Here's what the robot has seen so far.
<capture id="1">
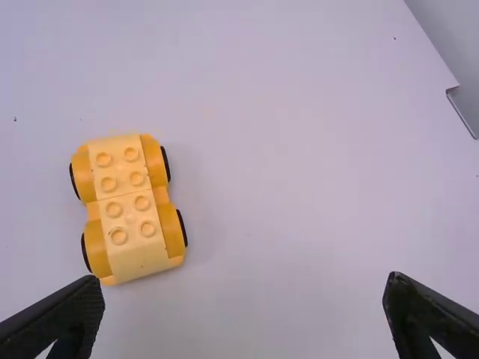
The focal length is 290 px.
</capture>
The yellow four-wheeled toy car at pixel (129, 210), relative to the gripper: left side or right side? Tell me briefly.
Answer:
My answer: left.
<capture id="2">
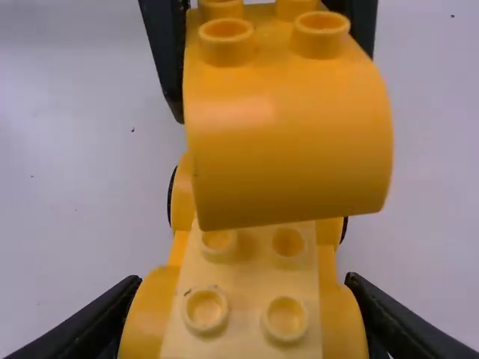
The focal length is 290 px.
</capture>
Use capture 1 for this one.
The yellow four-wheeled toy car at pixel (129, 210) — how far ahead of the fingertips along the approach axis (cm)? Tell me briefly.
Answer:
The yellow four-wheeled toy car at pixel (129, 210): 7.7 cm.
